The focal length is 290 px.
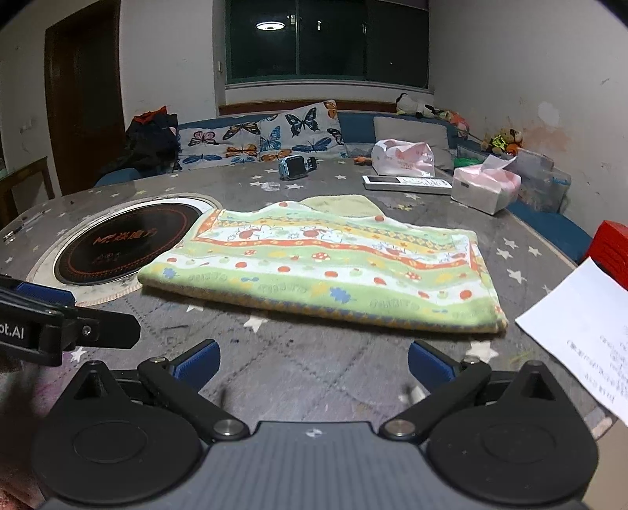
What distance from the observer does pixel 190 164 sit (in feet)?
5.607

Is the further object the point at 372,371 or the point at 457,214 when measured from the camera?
the point at 457,214

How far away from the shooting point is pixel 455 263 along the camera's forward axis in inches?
9.41

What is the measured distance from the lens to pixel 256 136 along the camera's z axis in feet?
5.930

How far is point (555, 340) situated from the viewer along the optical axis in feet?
0.582

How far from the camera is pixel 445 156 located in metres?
1.879

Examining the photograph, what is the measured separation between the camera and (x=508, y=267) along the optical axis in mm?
271

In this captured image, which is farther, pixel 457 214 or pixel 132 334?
pixel 457 214

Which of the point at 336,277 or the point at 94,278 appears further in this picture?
the point at 94,278

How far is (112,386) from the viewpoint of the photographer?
6.1cm

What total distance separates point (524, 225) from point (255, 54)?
2849 millimetres

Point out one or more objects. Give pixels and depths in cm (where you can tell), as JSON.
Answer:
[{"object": "dark window", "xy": [325, 39]}, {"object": "folded towel", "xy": [325, 267], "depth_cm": 22.6}]

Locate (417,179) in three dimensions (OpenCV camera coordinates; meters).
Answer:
(0.185, -0.165, 0.481)

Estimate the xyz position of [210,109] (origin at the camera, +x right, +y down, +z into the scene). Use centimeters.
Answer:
(-78.6, -123.6, 187.6)

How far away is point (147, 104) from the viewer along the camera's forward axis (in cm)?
172.7

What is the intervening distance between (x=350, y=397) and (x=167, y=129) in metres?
2.100

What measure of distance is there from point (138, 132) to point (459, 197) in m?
1.930

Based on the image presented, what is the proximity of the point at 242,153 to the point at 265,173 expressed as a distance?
1434mm
